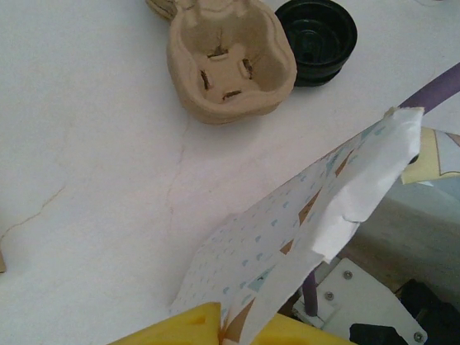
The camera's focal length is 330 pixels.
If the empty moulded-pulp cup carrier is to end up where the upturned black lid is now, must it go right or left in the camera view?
right
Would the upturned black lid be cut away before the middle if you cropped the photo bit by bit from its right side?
yes
